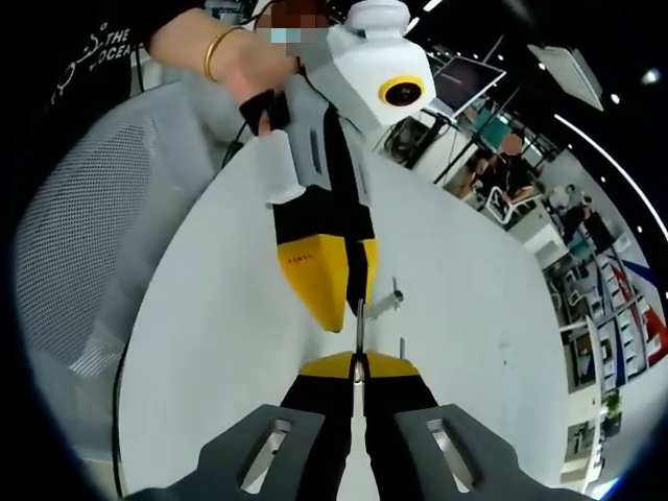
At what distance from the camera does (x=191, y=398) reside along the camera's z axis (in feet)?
0.443

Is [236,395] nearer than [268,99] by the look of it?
No

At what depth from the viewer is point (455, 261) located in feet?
1.349

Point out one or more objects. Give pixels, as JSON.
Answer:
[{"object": "thin cotter pin", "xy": [359, 329]}]

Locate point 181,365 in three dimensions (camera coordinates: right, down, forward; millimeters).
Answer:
(-160, 107, 147)

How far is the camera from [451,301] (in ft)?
1.129

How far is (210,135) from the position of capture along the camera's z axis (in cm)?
26.0

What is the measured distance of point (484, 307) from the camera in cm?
37.7

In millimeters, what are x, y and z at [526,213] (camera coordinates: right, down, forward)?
(2786, -639, 2556)

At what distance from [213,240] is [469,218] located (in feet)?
2.009

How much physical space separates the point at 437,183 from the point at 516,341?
78.72 inches

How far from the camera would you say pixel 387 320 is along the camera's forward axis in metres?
0.274

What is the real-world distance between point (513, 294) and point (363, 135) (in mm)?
567

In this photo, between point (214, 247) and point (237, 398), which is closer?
point (237, 398)

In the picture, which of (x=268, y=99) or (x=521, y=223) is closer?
(x=268, y=99)

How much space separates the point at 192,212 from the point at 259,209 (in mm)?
96

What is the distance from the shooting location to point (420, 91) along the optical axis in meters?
0.098

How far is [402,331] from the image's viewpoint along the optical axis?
27.3cm
